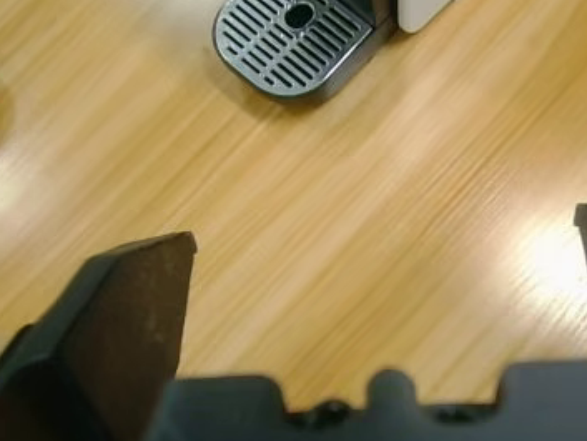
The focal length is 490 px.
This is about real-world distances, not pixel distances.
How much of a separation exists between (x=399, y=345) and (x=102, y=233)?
0.642 feet

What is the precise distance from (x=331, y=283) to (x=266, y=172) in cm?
8.2

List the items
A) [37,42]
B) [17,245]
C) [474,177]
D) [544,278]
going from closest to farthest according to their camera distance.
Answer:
[544,278] < [474,177] < [17,245] < [37,42]

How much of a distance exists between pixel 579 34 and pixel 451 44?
8.3 cm

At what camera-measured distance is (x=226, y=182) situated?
32.5cm

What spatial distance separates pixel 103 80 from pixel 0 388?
1.051 ft

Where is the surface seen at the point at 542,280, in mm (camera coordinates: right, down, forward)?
(145, 34, 268)

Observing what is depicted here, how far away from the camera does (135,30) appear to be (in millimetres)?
368

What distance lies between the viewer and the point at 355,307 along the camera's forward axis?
0.287 m

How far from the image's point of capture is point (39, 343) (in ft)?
0.265

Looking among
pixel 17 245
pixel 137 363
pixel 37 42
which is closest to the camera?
pixel 137 363

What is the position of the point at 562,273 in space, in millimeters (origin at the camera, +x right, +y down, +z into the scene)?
(157, 30, 266)

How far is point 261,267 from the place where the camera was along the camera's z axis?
1.003 feet

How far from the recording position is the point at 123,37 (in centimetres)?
36.9

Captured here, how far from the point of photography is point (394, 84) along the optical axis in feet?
1.053

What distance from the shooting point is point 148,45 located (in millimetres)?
363

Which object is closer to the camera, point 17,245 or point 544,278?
point 544,278

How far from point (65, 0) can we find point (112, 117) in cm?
9.6

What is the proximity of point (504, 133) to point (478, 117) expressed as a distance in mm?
20

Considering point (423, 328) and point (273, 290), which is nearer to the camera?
point (423, 328)

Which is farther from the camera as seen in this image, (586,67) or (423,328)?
(586,67)

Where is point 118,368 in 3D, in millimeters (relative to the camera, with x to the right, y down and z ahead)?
(-31, 27, 93)

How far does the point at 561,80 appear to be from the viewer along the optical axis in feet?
0.979
